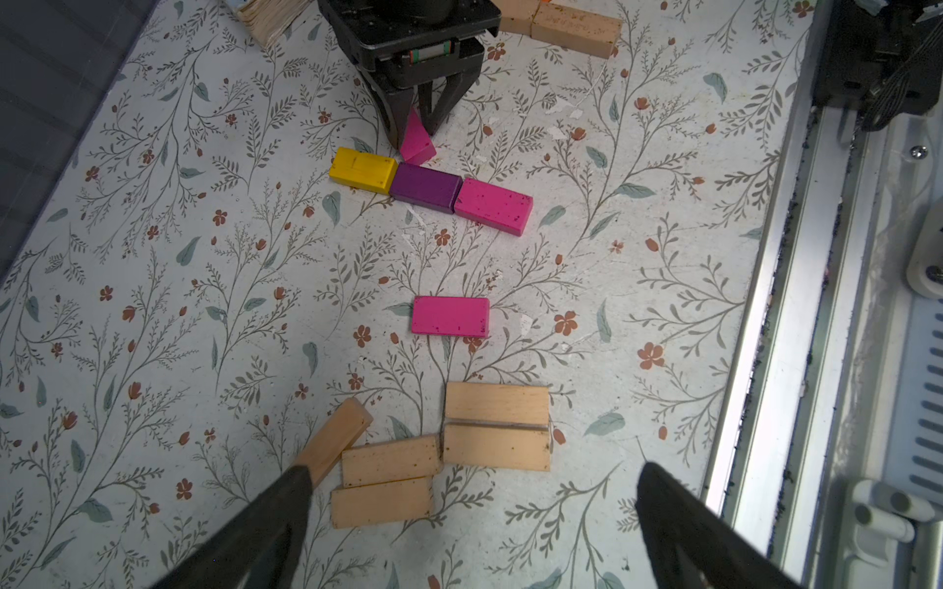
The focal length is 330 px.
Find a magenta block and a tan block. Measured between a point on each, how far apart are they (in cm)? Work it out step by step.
Magenta block: pixel (443, 315), depth ≈ 25.8 cm
Tan block: pixel (388, 501), depth ≈ 23.9 cm
Difference across the image ≈ 13.1 cm
Depth difference = 25.8 − 23.9 = 1.9 cm
Total distance = √(difference across the image² + depth difference²) = √(13.1² + 1.9²) = 13.2 cm
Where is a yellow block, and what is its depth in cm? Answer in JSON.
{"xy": [361, 170], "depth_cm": 29.7}
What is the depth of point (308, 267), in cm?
30.3
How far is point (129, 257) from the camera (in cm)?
34.4
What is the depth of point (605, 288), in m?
0.254
